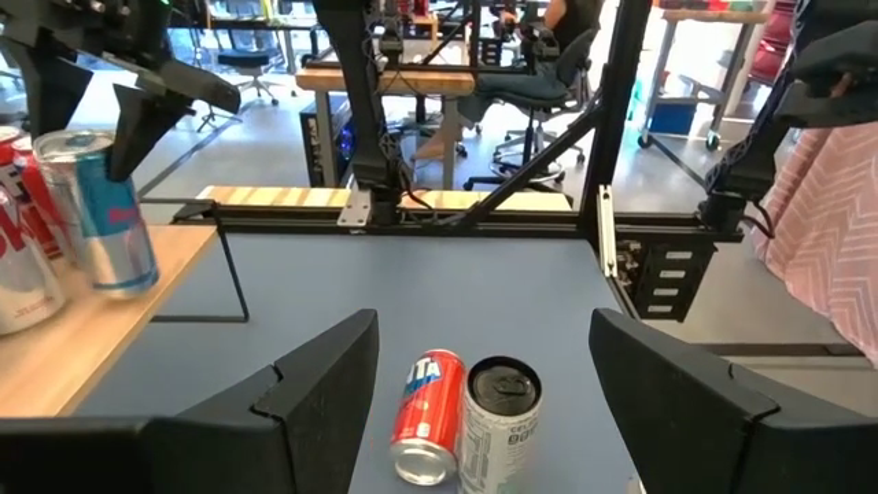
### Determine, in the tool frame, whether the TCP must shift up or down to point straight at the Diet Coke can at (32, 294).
down

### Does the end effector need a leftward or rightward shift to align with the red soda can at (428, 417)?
left

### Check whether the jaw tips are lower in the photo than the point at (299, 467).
No.

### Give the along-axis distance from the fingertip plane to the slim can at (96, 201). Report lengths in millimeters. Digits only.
225

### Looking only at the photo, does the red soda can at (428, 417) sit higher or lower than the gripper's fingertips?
Lower.

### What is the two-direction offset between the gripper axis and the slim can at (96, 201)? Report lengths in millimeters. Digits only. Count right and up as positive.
-271, -22

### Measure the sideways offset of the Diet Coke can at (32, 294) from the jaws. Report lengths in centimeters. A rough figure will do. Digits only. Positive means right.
-34

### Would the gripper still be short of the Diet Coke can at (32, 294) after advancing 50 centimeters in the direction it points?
No.

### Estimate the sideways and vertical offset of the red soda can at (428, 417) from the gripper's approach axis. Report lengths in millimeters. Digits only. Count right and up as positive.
-24, -215

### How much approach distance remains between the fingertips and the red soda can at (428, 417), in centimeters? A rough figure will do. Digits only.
22

